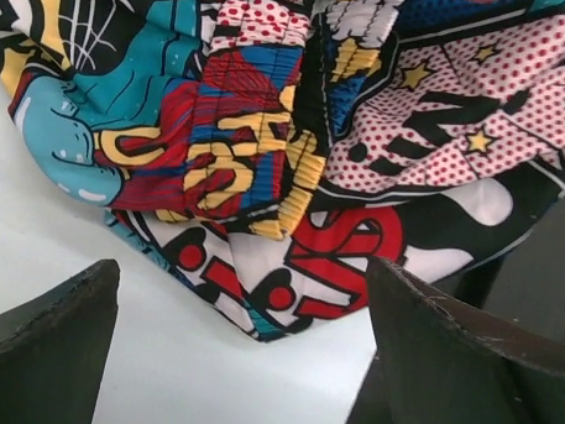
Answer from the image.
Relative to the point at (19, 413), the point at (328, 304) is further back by 148 mm.
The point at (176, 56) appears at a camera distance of 210 mm.
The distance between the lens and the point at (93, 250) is 248 mm.
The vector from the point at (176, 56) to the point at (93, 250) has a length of 111 mm.
